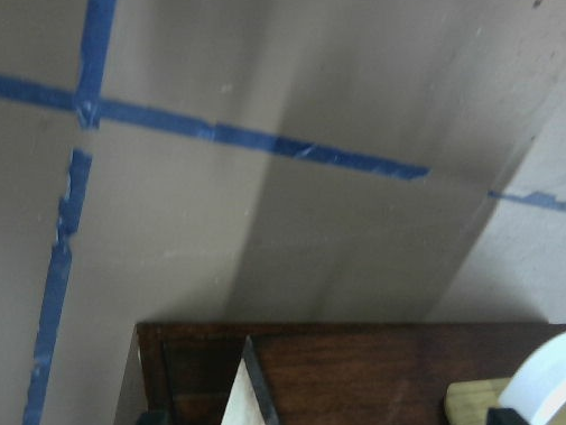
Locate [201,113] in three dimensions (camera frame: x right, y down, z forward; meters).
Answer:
(-0.037, -0.044, 0.235)

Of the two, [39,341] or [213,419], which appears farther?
[39,341]

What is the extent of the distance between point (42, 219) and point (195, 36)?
109mm

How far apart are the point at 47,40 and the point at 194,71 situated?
57 millimetres

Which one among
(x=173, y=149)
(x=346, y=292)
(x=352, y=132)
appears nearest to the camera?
(x=173, y=149)

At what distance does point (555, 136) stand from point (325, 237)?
0.15 metres

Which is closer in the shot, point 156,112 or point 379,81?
point 156,112

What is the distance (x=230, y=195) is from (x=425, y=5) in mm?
128

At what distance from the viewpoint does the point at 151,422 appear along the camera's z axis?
0.14 m

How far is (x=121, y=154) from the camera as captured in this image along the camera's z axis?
234 mm

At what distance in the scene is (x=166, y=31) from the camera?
0.694ft

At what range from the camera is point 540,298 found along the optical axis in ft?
1.35

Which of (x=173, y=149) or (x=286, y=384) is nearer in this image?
(x=286, y=384)

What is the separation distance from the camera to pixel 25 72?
0.20m

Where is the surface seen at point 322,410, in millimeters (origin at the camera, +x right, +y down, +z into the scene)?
(16, 79, 203)

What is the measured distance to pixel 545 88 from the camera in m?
0.29

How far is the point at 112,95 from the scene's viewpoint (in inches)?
8.61

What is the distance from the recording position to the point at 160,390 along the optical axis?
24.8 cm

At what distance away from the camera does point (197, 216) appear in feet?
0.87

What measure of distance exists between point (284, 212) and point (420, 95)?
9.3 centimetres

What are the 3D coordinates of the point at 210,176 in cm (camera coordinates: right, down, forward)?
(-3.6, -1.7, 25.5)

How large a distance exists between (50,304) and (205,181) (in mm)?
104

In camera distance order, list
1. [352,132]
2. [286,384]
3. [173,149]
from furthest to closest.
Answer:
[352,132], [173,149], [286,384]
